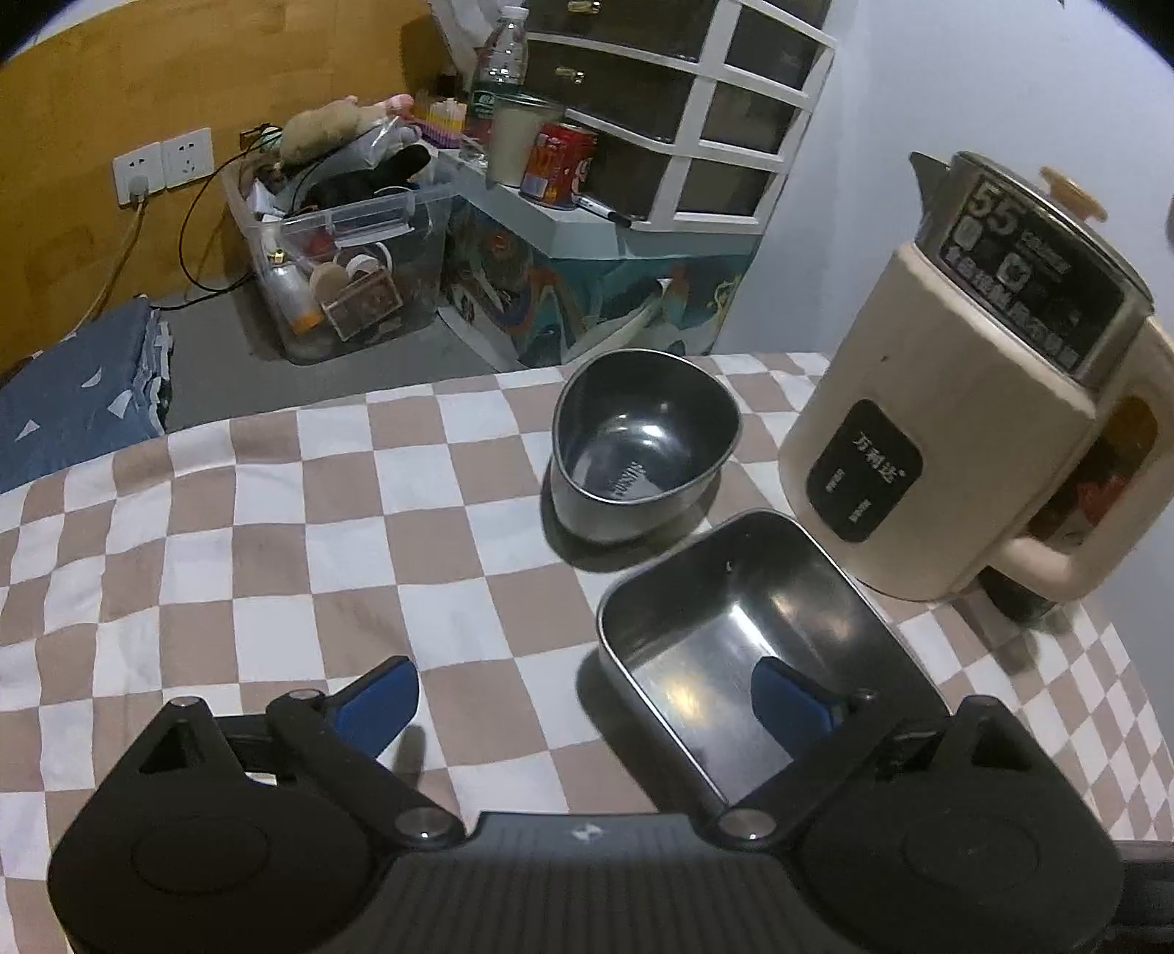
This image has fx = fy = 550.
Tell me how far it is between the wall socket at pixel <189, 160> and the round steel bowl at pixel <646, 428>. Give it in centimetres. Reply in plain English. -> About 84.0 centimetres, straight-line.
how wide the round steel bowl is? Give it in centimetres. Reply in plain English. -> Around 7.6 centimetres, I'd say.
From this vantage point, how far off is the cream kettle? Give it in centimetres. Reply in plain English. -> 17.5 centimetres.
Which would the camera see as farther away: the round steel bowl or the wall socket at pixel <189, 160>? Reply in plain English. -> The wall socket is more distant.
